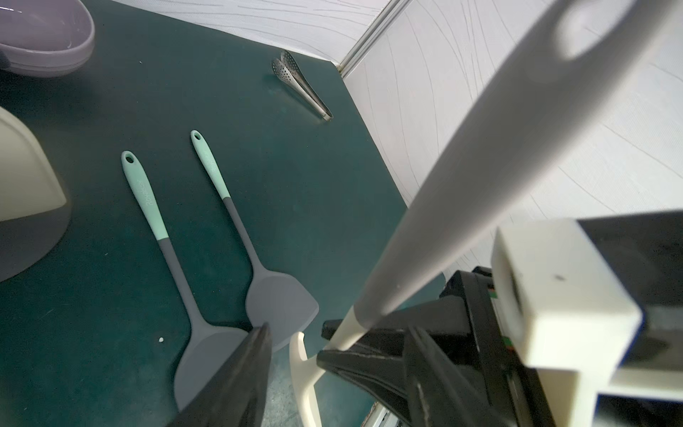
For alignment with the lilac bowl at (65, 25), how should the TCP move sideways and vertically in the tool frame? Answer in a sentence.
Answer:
Depth aside, aligning with the lilac bowl needs a move of 12.3 in to the left and 5.4 in up.
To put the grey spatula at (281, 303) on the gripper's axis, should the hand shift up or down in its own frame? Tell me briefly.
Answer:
It's down in the gripper's frame.
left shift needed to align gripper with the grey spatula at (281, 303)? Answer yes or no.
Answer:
yes
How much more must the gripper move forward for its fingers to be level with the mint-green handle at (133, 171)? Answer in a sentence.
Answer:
For the fingertips to be even with the mint-green handle at (133, 171), the arm must advance 8.6 in.
